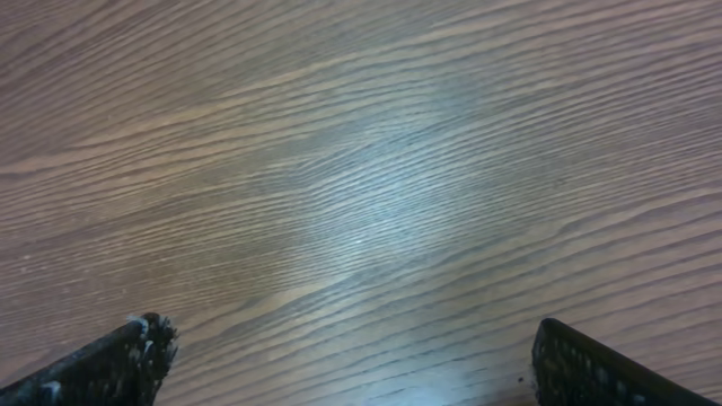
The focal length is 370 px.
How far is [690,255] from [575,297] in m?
0.076

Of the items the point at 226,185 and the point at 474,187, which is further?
the point at 226,185

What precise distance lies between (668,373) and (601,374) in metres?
0.235

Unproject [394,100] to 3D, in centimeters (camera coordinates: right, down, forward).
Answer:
(2.7, -7.5, 27.3)

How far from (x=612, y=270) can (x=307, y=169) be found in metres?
0.222

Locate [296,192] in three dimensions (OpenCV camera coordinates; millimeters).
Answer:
(-47, -7, 279)

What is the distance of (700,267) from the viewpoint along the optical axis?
23.4 centimetres

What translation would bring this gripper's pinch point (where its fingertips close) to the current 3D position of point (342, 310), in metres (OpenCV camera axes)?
(-0.011, 0.045, 0.172)

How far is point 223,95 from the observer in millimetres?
295

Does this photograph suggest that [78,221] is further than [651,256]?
Yes

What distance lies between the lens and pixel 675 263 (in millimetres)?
237

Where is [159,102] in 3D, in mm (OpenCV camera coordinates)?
(-165, -83, 303)

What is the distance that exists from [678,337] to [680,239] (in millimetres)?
63

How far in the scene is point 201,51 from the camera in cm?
30.1

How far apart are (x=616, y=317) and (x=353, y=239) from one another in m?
0.183

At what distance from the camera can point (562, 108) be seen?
0.255m

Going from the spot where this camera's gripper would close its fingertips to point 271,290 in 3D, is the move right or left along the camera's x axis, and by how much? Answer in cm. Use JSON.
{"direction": "left", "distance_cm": 6.5}

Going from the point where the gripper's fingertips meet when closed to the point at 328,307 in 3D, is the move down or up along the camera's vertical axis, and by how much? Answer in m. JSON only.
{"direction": "down", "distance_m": 0.043}

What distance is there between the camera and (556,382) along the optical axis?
3.34 inches

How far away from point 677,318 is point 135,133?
419mm

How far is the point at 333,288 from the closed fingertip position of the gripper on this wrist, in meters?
0.177

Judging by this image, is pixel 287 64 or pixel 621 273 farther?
pixel 287 64

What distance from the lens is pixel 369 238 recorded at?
268 millimetres

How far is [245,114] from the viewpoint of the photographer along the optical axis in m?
0.291

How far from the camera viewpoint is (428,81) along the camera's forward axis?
10.66 inches
